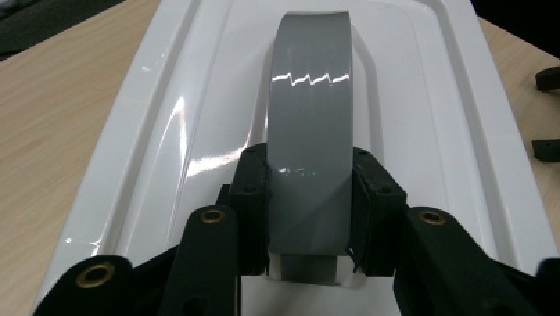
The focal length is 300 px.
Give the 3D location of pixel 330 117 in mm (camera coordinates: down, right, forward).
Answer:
(-13, 16, 94)

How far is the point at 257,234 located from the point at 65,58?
0.339 meters

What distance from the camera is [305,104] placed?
0.096m

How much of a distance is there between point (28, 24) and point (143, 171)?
60.52 inches

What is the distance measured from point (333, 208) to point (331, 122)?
0.027 meters

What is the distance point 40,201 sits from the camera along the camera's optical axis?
0.239 meters

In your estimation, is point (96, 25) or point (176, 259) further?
point (96, 25)

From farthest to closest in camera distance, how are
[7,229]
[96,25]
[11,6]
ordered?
[11,6]
[96,25]
[7,229]

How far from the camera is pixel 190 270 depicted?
2.18 inches

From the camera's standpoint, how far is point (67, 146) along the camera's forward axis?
0.862ft

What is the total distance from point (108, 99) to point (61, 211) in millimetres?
112

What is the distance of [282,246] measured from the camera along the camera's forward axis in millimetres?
99

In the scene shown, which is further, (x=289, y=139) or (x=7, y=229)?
(x=7, y=229)

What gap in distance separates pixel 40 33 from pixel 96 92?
1295mm

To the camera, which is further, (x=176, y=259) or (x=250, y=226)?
(x=250, y=226)

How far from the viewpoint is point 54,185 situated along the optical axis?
0.807 feet

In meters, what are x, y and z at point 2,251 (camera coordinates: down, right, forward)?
(0.069, -0.206, 0.221)

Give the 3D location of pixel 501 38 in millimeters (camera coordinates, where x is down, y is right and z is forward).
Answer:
(-143, 264, 356)

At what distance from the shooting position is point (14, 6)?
1267mm

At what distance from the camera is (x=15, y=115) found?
275 mm

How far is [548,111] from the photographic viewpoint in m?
0.308

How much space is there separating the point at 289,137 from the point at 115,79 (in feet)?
0.900

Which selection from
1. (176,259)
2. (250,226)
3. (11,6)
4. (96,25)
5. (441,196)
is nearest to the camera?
(176,259)
